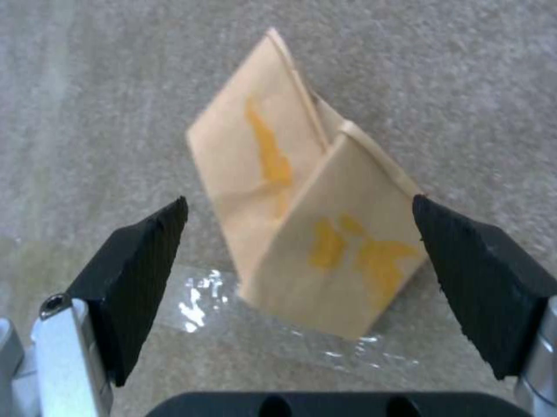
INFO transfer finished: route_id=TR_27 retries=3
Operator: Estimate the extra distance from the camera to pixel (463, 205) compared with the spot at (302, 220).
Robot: Around 35 millimetres.
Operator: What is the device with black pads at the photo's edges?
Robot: Gripper
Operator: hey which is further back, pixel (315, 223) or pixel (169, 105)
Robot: Pixel (169, 105).
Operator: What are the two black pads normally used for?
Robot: They are normally used to grasp and hold objects.
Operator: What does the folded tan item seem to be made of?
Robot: It seems to be made of paper or thin cloth.
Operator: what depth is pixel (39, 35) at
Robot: Around 383 millimetres.
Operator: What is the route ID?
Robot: TR_27
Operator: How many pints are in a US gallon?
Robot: 8 pints
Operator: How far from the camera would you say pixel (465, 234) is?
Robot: Around 93 millimetres.
